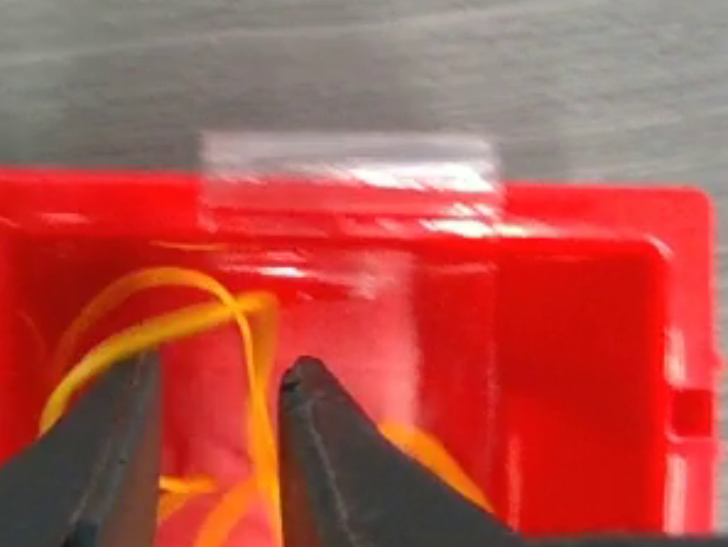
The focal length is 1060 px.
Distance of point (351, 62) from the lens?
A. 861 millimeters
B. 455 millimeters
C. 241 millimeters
C. 241 millimeters
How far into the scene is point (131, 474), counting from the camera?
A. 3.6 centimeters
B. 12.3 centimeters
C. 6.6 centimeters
B. 12.3 centimeters
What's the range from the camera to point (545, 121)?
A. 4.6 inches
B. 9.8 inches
B. 9.8 inches
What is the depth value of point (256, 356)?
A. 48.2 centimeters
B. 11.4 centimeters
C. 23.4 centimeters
C. 23.4 centimeters
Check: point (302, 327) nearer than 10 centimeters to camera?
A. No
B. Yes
A. No
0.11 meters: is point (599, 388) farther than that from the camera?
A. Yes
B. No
A. Yes
